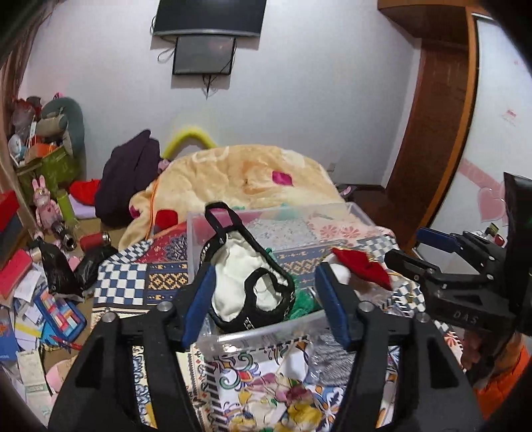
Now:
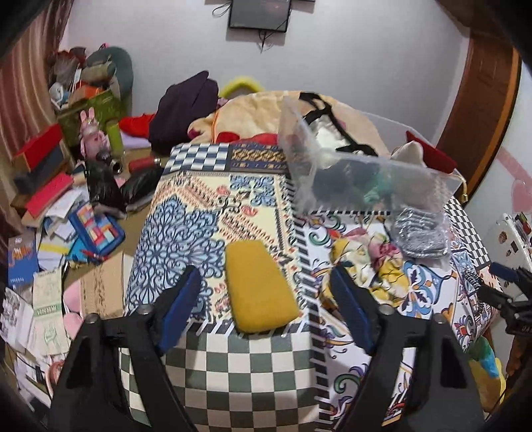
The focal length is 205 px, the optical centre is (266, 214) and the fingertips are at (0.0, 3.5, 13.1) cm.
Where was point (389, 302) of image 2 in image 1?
out of view
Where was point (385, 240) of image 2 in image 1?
[293, 384]
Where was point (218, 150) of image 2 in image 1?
[136, 276]
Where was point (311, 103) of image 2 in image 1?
[214, 222]
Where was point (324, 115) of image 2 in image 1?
[234, 231]
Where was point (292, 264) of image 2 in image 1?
[205, 407]
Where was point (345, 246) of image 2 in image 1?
[249, 397]
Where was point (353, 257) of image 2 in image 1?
[257, 406]
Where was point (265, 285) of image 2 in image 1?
out of view
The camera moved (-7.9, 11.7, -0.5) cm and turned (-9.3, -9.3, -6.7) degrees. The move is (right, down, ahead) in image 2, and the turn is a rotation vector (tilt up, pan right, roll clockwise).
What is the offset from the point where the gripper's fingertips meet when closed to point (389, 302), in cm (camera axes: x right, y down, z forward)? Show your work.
Same point in image 1: out of view, so can't triangulate
Depth by eye ≈ 13.7 cm
Right of the camera ≈ 10.3 cm
Down from the camera ≈ 7.3 cm
Offset = (right, down, depth) − fingertips = (10.3, 7.3, 13.7) − (0.0, 3.5, 13.1) = (10.3, 3.8, 0.6) cm
Is that point where the fingertips would close? no
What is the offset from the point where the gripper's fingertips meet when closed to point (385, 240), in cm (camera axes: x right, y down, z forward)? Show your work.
Same point in image 1: (293, 384)
Lens distortion: too large to triangulate
Depth by eye ≈ 17.0 cm
Right of the camera ≈ 11.3 cm
Down from the camera ≈ 2.4 cm
Offset = (right, down, depth) − fingertips = (11.3, 2.4, 17.0) − (0.0, 3.5, 13.1) = (11.3, -1.1, 3.9) cm
Is that point where the fingertips would close? no
